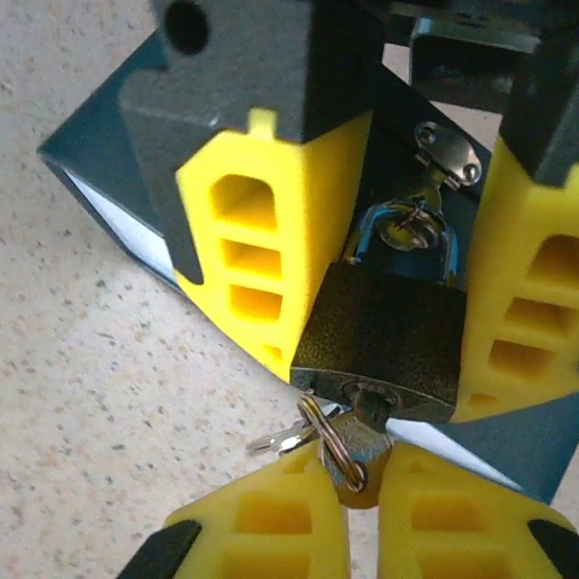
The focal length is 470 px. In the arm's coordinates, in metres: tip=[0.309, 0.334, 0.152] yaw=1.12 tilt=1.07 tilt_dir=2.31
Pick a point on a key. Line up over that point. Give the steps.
Key: at (361, 450)
Where the gripper would land: (176, 510)
Gap right in the image ≈ -0.005 m (measured in the arm's xy plane; from this camera angle, the point appears right of the landing spot)
Gap up in the image ≈ 0.002 m
Image right, in the arm's axes = (cos(yaw), sin(yaw)) = (cos(1.12), sin(1.12)) = (0.436, 0.900)
Image up, in the arm's axes = (-sin(yaw), cos(yaw)) = (-0.900, 0.436)
Move = gap right * image right + gap up * image up = -0.005 * (0.436, 0.900) + 0.002 * (-0.900, 0.436) = (-0.004, -0.004) m
New position = tip + move = (0.309, 0.334) + (-0.004, -0.004) = (0.305, 0.330) m
Distance to move = sqrt((-0.004)^2 + (-0.004)^2) = 0.006 m
Lined up before moving (within 0.02 m)? 0.006 < 0.02, so yes
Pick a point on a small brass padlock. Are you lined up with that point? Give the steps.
Small brass padlock: at (380, 345)
Where the gripper would land: (176, 510)
Gap right in the image ≈ -0.006 m (measured in the arm's xy plane; from this camera angle, the point appears right of the landing spot)
Gap up in the image ≈ 0.019 m
Image right, in the arm's axes = (cos(yaw), sin(yaw)) = (cos(1.12), sin(1.12)) = (0.436, 0.900)
Image up, in the arm's axes = (-sin(yaw), cos(yaw)) = (-0.900, 0.436)
Move = gap right * image right + gap up * image up = -0.006 * (0.436, 0.900) + 0.019 * (-0.900, 0.436) = (-0.020, 0.003) m
New position = tip + move = (0.309, 0.334) + (-0.020, 0.003) = (0.289, 0.337) m
Distance to move = sqrt((-0.020)^2 + 0.003^2) = 0.02022 m
Lined up (within 0.02 m)? 0.02022 >= 0.02, so no
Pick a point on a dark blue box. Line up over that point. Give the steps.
Dark blue box: at (100, 156)
Where the gripper would land: (176, 510)
Gap right in the image ≈ -0.059 m
Gap up in the image ≈ 0.070 m
Image right, in the arm's axes = (cos(yaw), sin(yaw)) = (cos(1.12), sin(1.12)) = (0.436, 0.900)
Image up, in the arm's axes = (-sin(yaw), cos(yaw)) = (-0.900, 0.436)
Move = gap right * image right + gap up * image up = -0.059 * (0.436, 0.900) + 0.070 * (-0.900, 0.436) = (-0.089, -0.023) m
New position = tip + move = (0.309, 0.334) + (-0.089, -0.023) = (0.220, 0.311) m
Distance to move = sqrt((-0.089)^2 + (-0.023)^2) = 0.092 m
Lined up before moving (within 0.02 m)? 0.092 >= 0.02, so no
